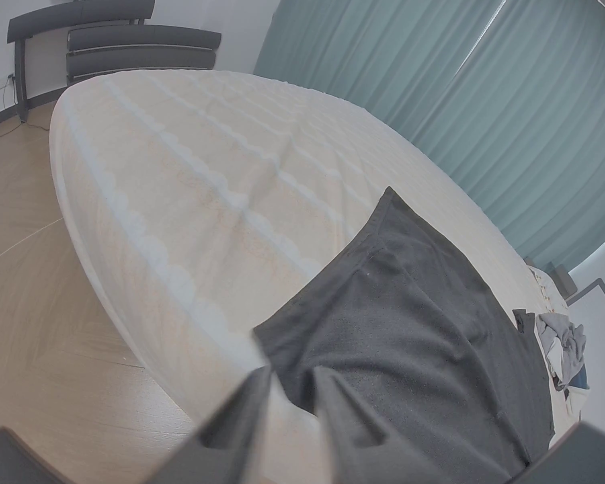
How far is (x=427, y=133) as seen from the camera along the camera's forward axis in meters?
1.302

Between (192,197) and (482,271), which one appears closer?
(192,197)

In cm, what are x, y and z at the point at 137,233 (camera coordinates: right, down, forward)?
(-11.0, -0.8, 11.6)

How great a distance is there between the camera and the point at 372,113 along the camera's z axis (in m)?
1.462

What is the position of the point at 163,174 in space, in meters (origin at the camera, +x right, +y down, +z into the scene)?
(-0.116, -0.060, 0.152)

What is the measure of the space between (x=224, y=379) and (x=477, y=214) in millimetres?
1112

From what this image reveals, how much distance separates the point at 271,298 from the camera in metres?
0.126

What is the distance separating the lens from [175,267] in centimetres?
11.3

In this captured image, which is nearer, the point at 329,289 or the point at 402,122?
the point at 329,289

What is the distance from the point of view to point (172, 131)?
0.194 m

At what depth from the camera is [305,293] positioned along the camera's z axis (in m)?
0.139

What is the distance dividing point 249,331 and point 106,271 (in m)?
0.114

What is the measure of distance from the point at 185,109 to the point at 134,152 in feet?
0.430

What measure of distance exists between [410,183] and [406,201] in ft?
0.438

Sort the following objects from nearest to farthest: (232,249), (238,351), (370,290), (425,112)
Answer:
(238,351) < (232,249) < (370,290) < (425,112)

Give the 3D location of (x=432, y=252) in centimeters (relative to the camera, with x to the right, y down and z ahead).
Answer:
(16.9, 1.1, 24.8)

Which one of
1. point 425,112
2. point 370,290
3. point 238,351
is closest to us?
point 238,351

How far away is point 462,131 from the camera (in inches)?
45.72

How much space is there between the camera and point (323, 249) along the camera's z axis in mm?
173

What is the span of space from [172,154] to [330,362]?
0.709 feet

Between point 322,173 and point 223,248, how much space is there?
0.577 ft

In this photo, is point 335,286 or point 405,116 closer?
point 335,286

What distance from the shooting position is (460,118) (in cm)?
113.4
